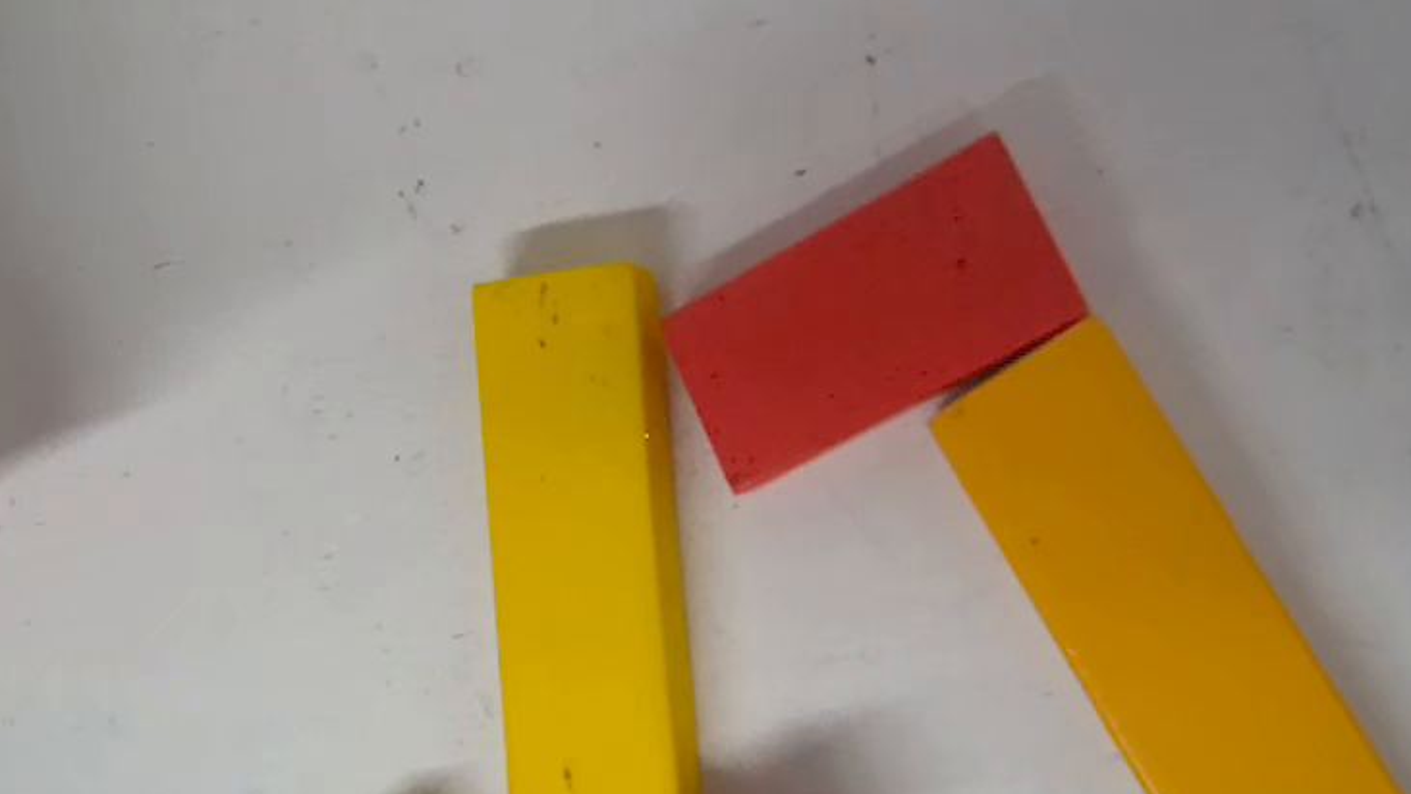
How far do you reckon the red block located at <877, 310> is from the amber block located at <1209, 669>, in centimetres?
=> The distance is about 6.6 cm.
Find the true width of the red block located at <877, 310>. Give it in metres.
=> I'd say 0.030 m.
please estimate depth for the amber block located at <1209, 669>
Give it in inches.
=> Looks like 7.2 in.
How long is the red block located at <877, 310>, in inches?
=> My estimate is 2.3 in.
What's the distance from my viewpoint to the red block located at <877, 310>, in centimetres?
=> I'd say 20.2 cm.
